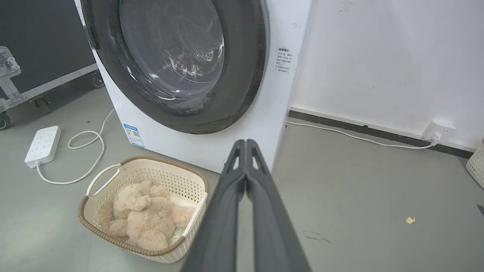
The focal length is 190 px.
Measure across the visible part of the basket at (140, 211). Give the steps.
Physical size ~ 25.2 cm
Edges: (125, 248), (163, 159)
Size in pixels = sqrt((163 - 125)**2 + (248 - 159)**2) = 97 px
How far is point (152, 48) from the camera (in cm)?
52.5
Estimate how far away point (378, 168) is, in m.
0.795
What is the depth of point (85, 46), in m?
1.081
